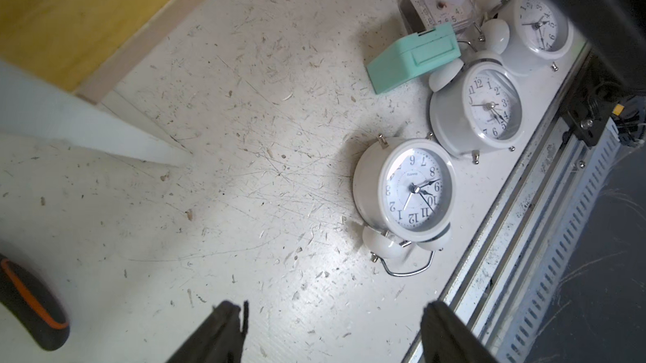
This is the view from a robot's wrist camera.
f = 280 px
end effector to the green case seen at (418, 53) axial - 6.7 inches
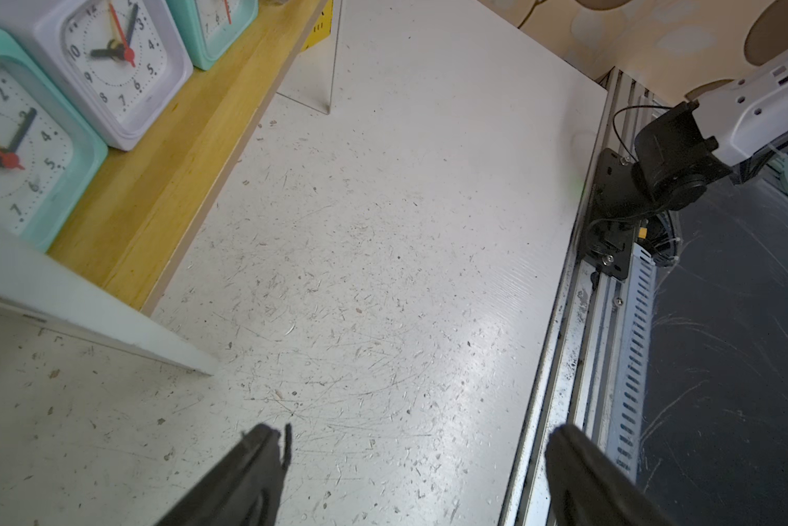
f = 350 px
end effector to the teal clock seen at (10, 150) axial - 2.5 inches
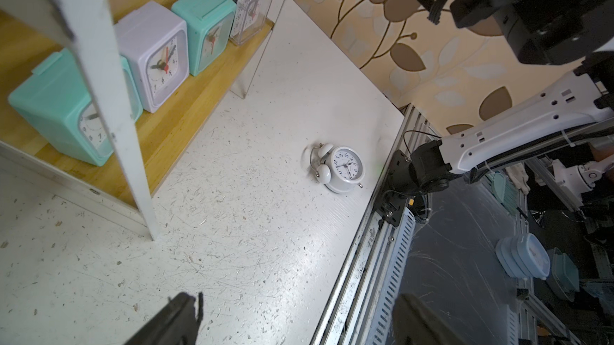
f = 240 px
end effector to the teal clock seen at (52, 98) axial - 3.0 inches
